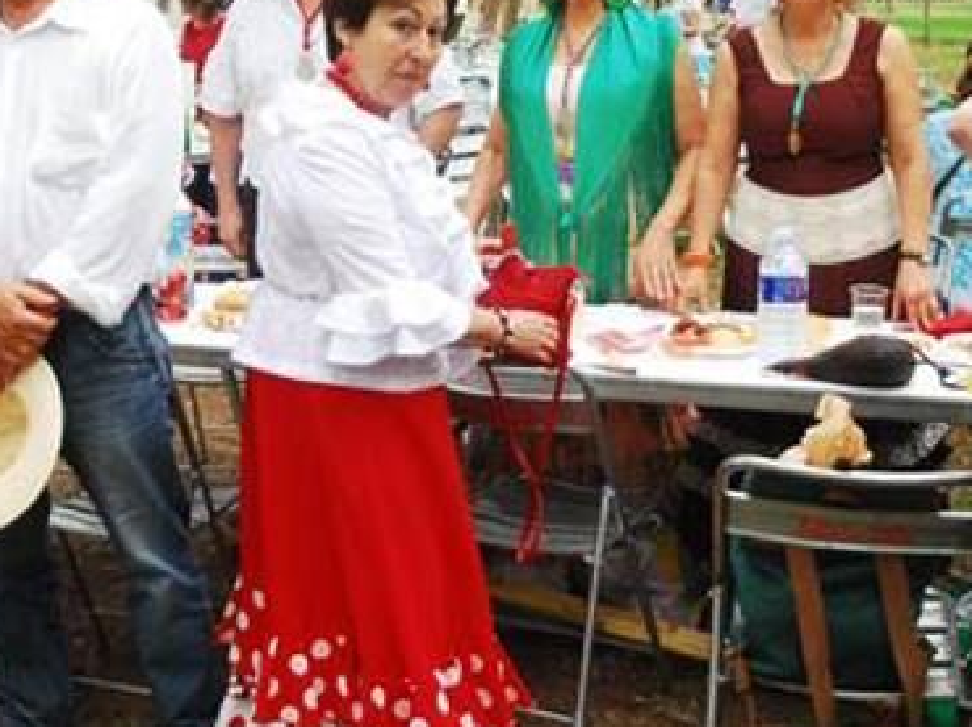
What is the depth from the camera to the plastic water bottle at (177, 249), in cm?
397.1
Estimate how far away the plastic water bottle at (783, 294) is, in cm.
356.2
